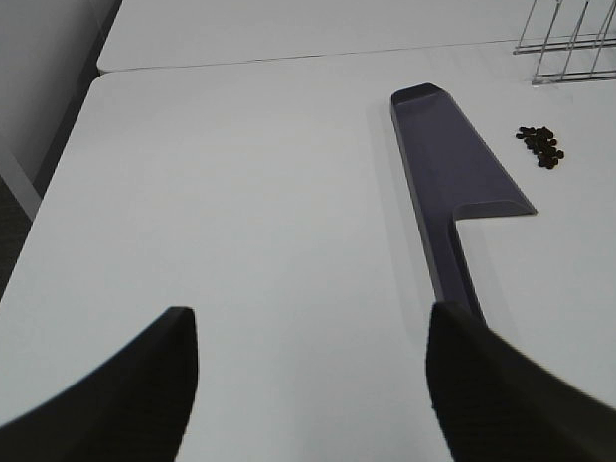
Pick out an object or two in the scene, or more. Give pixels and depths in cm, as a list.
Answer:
- beans [541,147]: 50.4 cm

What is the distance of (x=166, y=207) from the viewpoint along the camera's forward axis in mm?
479

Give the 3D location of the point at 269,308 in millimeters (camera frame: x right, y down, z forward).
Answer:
(-31, 63, 402)

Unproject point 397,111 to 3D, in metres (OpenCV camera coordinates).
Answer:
(0.102, -0.136, 0.554)

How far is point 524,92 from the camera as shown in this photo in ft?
1.854

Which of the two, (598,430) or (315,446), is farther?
(315,446)

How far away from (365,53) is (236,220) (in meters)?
0.316

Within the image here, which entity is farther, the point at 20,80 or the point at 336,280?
the point at 20,80

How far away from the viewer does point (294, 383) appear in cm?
36.1

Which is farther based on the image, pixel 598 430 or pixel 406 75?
pixel 406 75

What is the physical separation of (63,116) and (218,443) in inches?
19.93

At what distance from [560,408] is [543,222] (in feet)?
1.345

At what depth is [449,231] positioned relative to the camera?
44.5cm

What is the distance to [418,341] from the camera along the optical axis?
0.377 m

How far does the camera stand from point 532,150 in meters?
0.503

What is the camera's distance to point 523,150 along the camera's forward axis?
1.654 ft

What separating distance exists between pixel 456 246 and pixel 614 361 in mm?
140

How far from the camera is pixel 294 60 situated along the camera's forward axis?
0.634m
